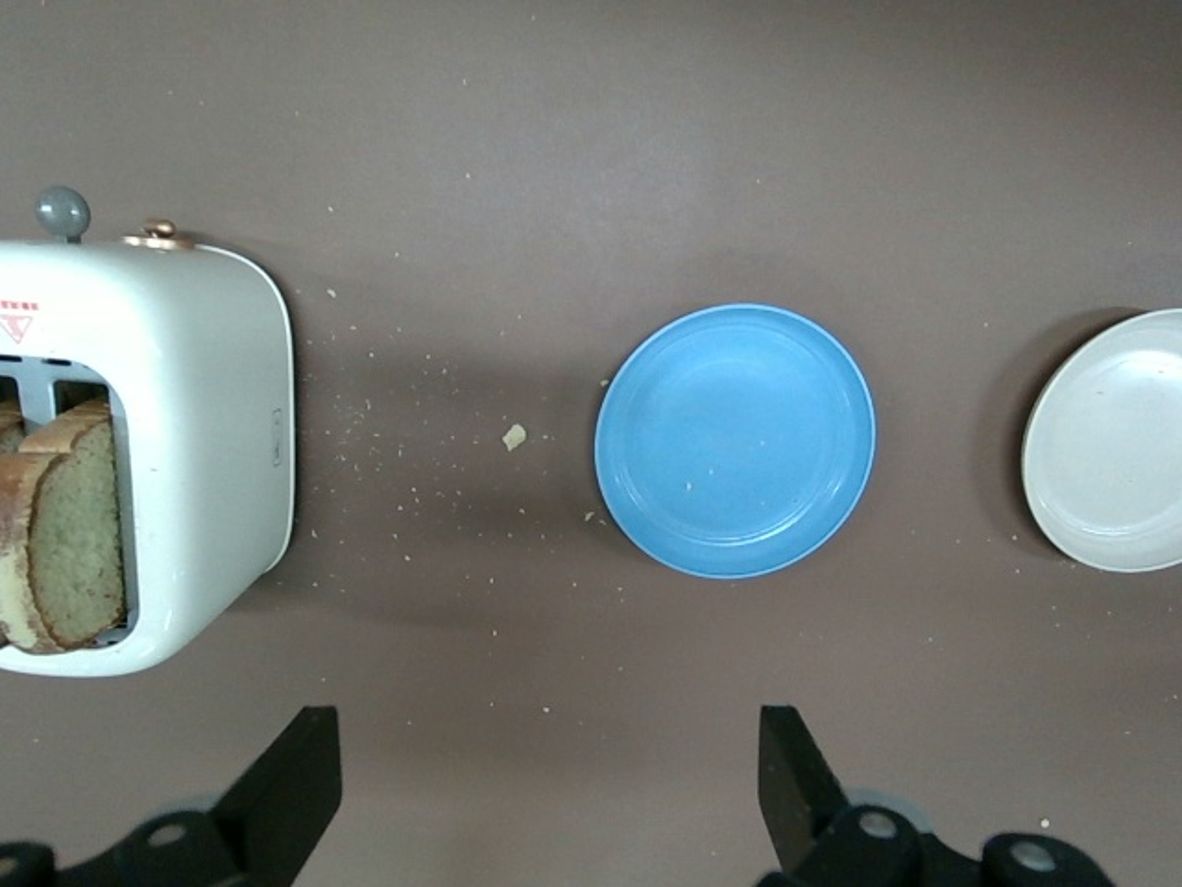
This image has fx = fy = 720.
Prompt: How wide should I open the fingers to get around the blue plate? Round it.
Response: 20 centimetres.

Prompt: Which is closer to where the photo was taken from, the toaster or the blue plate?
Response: The toaster.

